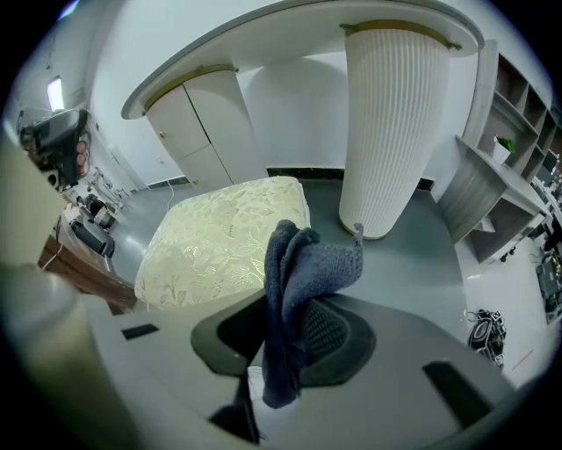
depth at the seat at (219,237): 19 centimetres.
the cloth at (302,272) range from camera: 9 centimetres.
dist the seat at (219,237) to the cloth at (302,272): 14 centimetres.
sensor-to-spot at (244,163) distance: 54 centimetres.
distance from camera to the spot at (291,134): 72 centimetres.
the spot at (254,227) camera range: 19 centimetres.
